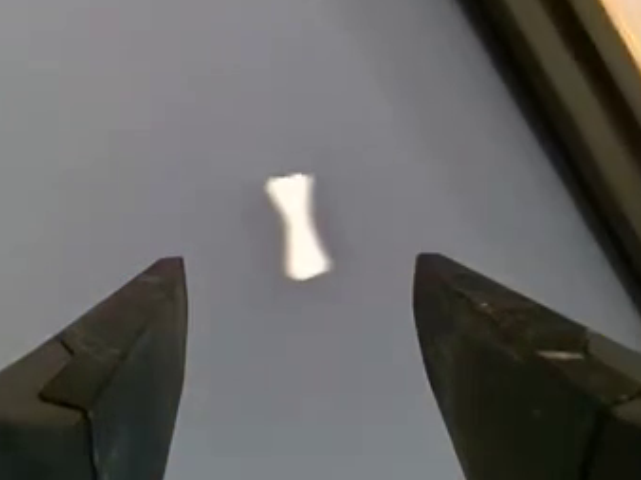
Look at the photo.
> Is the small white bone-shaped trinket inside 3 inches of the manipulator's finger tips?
Yes.
